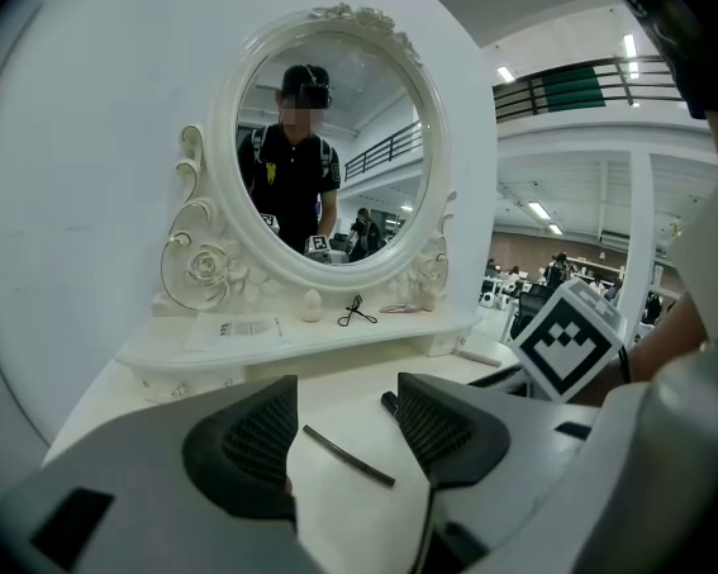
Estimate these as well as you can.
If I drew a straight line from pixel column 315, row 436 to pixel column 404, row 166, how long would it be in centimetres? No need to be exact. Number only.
423
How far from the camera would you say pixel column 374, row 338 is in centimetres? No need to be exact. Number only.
33
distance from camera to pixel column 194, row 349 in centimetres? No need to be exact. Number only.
20
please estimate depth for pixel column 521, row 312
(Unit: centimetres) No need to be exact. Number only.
213
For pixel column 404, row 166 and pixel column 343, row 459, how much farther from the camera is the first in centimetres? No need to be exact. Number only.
321
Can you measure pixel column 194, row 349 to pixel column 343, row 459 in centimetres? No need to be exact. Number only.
24
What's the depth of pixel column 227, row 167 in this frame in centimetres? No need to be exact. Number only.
23
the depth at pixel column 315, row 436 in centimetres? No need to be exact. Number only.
21
